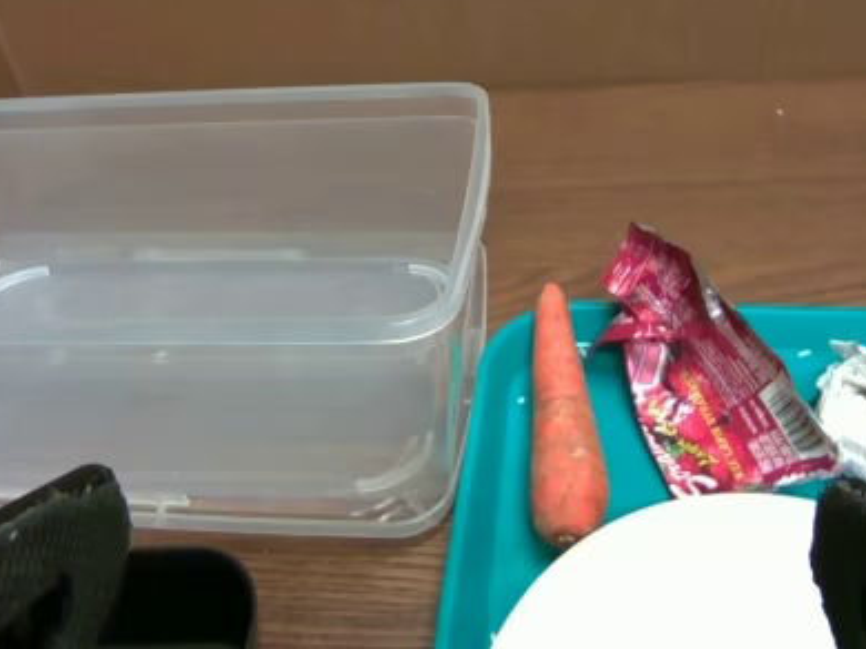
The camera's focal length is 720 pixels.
A pointer held at the red wrapper should indicate the carrot. Which way in the image does it aim horizontally, left or right?
Options: right | left
left
If the arm must grab whichever item is horizontally nearer the left edge of the image, which does it take, the carrot or the red wrapper?
Options: the red wrapper | the carrot
the carrot
